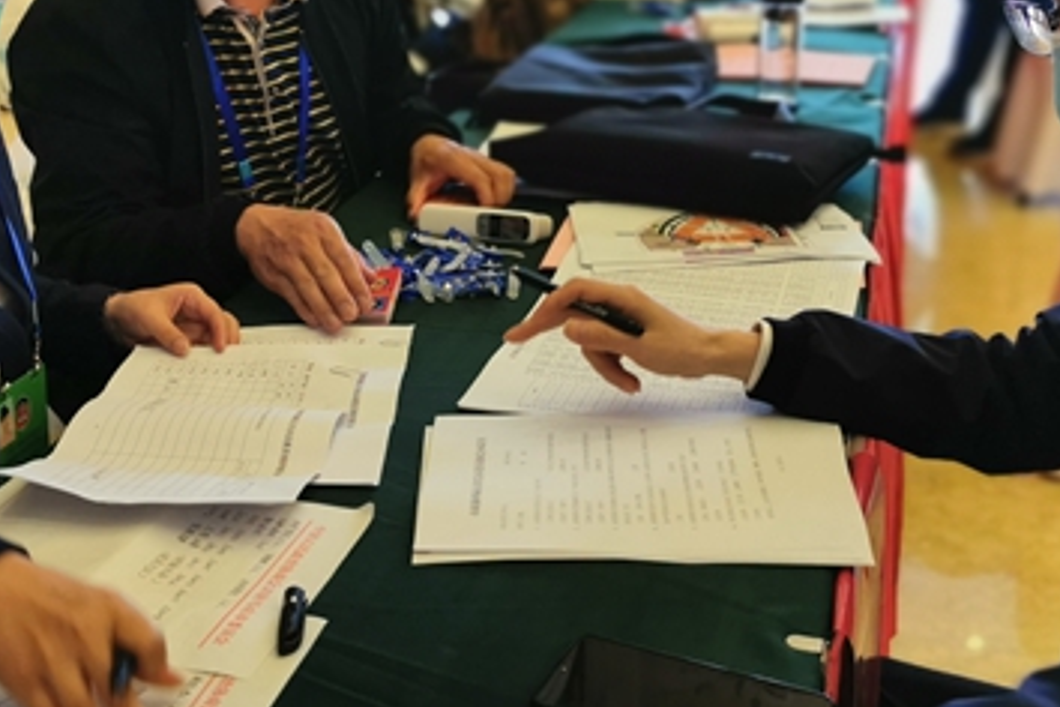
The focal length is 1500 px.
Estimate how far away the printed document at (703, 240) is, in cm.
157.6
